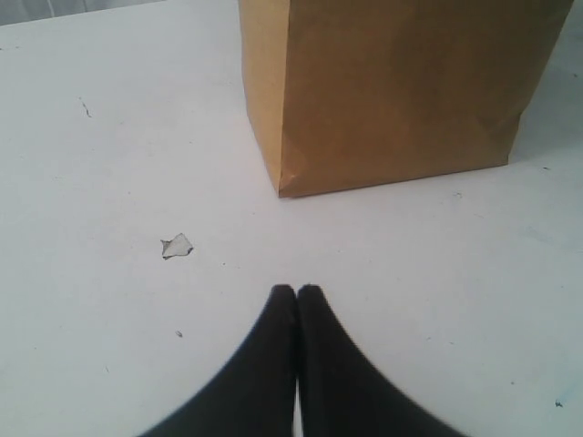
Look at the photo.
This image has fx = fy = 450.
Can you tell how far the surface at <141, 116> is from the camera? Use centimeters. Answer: Approx. 42.9 centimeters
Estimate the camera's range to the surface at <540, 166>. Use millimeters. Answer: Approx. 386 millimeters
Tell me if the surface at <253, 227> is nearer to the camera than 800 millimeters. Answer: Yes
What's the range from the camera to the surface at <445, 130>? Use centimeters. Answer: Approx. 33.8 centimeters
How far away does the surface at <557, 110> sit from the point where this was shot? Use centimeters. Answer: Approx. 45.6 centimeters
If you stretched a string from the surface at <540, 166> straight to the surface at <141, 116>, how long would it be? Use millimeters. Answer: Approx. 361 millimeters
